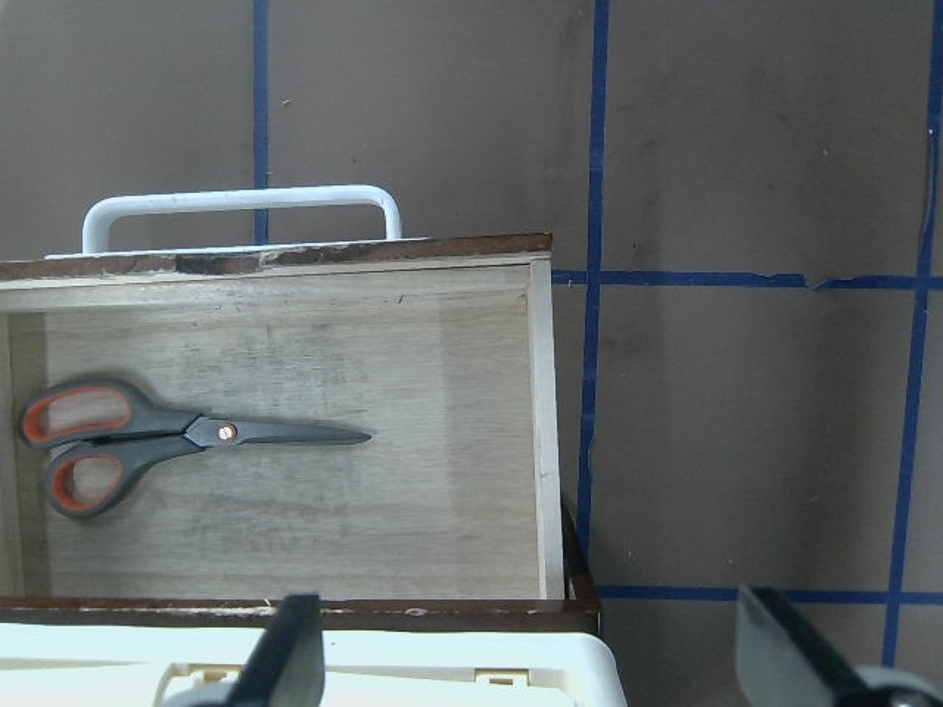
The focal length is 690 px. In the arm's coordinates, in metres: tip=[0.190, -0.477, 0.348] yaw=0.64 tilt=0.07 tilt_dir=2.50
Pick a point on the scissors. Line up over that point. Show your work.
Scissors: pixel (125, 435)
Where the gripper would land: (508, 443)
Gap right in the picture ≈ -0.213 m
Gap up in the picture ≈ 0.010 m
Picture right, in the arm's axes = (cos(yaw), sin(yaw)) = (cos(0.64), sin(0.64)) = (0.802, 0.597)
Picture up, in the arm's axes = (-sin(yaw), cos(yaw)) = (-0.597, 0.802)
Move = gap right · picture right + gap up · picture up = -0.213 · (0.802, 0.597) + 0.010 · (-0.597, 0.802) = (-0.177, -0.119) m
Goal = tip + move = (0.190, -0.477) + (-0.177, -0.119) = (0.013, -0.596) m
Distance to move = √((-0.177)² + (-0.119)²) = 0.213 m
Lined up before moving (within 0.02 m)? 0.213 ≥ 0.02, so no
